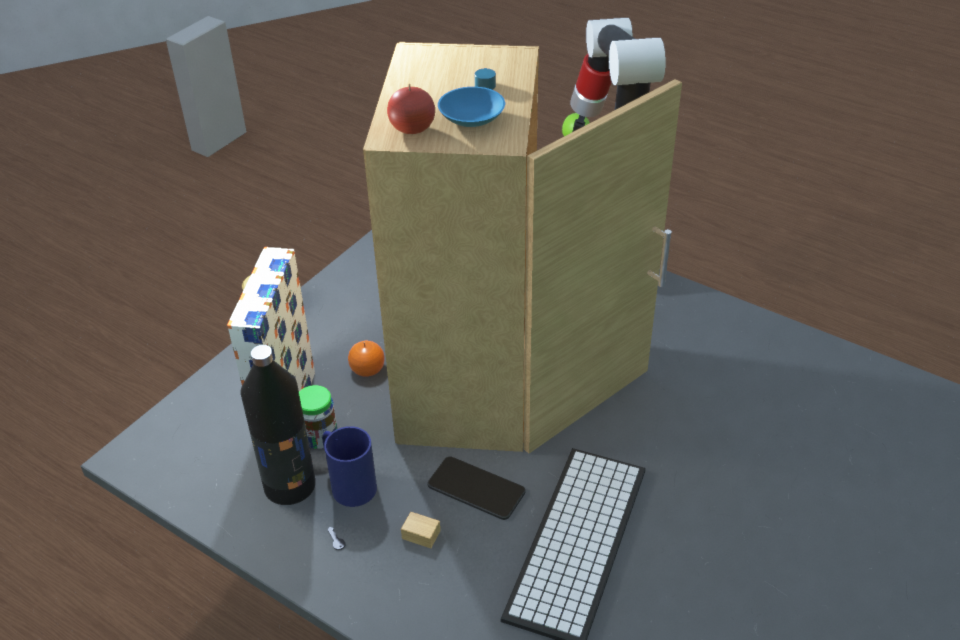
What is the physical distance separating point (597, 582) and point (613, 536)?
92 millimetres

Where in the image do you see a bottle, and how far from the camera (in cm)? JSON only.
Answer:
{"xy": [277, 430], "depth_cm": 166.9}

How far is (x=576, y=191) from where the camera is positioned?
1559 mm

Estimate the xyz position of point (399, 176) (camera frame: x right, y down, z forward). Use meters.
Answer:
(-0.113, -0.201, 1.502)

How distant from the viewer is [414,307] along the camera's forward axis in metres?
1.665

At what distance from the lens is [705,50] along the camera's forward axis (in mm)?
4478

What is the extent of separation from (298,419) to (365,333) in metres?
0.434

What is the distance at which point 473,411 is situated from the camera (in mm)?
1810

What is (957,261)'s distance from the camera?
11.232 ft

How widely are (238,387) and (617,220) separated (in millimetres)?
789

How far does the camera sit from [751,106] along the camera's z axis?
163.08 inches

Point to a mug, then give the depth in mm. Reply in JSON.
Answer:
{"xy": [354, 473], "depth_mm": 1730}

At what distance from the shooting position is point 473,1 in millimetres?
4855

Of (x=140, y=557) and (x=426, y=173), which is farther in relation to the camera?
(x=140, y=557)

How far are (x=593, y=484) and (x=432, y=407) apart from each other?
29.8 centimetres

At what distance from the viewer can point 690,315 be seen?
6.958ft

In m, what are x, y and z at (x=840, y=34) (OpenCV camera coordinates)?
(1.529, -1.211, 4.558)

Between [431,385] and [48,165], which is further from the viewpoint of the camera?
[48,165]

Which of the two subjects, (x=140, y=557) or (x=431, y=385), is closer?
(x=431, y=385)
